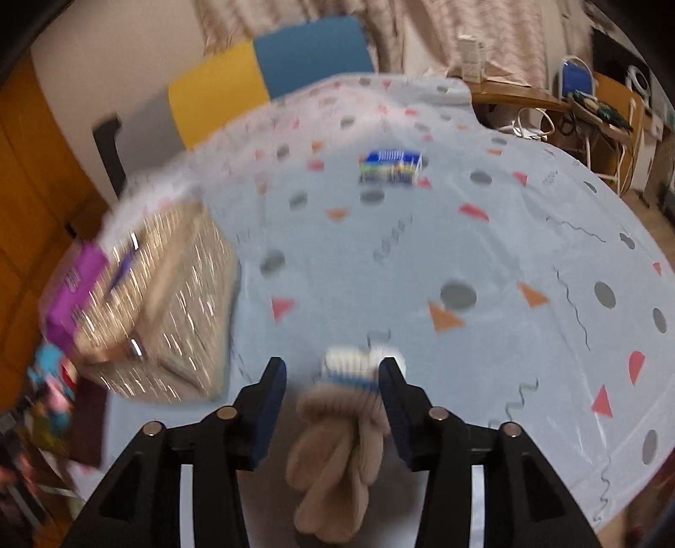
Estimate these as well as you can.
**Can you tell how far the point at (158,382) is from the camera? Give it in mm.**
about 141 mm

**Depth estimate for the point at (301,307), please. Give it in mm.**
about 231 mm

**Report the depth value at the point at (363,115). Give it in mm.**
about 398 mm

**whats closer to the camera the point at (122,310) or the point at (538,318)**
the point at (122,310)

